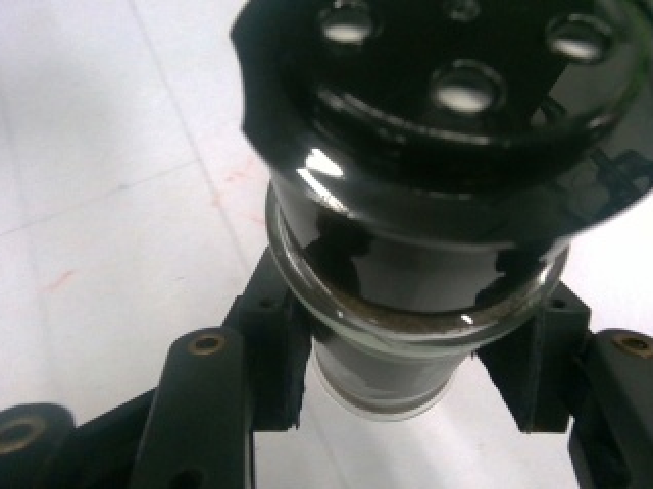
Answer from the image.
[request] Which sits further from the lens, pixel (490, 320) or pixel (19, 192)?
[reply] Pixel (19, 192).
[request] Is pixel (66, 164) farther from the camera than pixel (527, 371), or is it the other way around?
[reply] Pixel (66, 164).
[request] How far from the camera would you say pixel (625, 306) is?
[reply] Approx. 19.1 centimeters.
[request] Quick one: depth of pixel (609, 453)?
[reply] Approx. 6.2 centimeters.
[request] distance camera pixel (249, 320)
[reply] Approx. 7.4 centimeters.
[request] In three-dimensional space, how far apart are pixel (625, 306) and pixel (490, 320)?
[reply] Approx. 16.9 centimeters.
